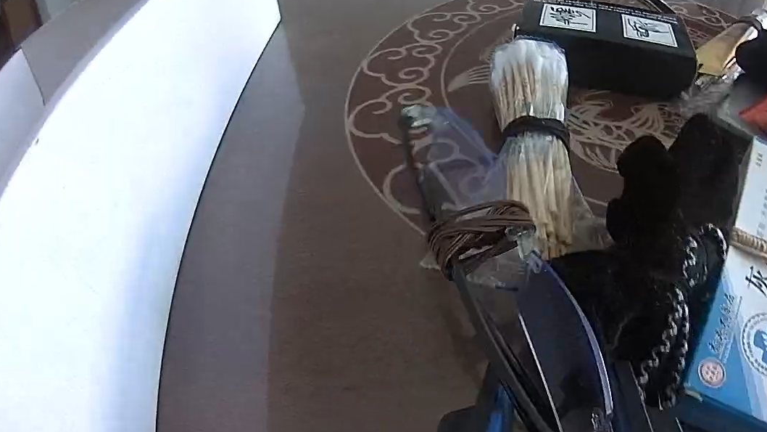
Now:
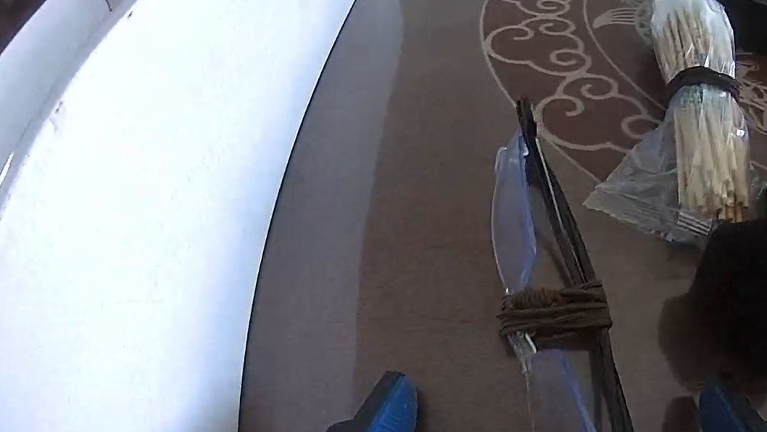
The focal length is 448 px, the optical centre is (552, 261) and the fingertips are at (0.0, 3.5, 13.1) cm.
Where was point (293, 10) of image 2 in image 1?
[180, 113]
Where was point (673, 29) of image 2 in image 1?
[507, 82]
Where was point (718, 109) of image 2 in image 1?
[541, 155]
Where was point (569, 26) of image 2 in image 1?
[425, 93]
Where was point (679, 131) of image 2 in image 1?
[504, 182]
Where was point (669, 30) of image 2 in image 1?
[504, 83]
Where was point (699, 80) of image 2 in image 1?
[524, 129]
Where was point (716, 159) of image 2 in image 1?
[535, 203]
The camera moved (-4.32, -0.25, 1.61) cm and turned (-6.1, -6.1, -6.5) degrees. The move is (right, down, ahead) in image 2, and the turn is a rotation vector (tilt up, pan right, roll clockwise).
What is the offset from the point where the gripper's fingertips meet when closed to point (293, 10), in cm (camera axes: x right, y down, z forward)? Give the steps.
Same point in image 1: (180, 113)
Lens distortion: too large to triangulate
Estimated depth ≈ 14.7 cm
Right of the camera ≈ -11.2 cm
Down from the camera ≈ -10.9 cm
From the fingertips = (right, down, depth) - fingertips = (-11.2, -10.9, 14.7) - (0.0, 3.5, 13.1) = (-11.2, -14.4, 1.6) cm
Between the fingers? no
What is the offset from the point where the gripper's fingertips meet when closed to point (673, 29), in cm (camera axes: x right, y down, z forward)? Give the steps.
Same point in image 1: (507, 82)
Lens distortion: too large to triangulate
Estimated depth ≈ 17.3 cm
Right of the camera ≈ 5.3 cm
Down from the camera ≈ -10.2 cm
From the fingertips = (right, down, depth) - fingertips = (5.3, -10.2, 17.3) - (0.0, 3.5, 13.1) = (5.3, -13.7, 4.2) cm
Between the fingers? no
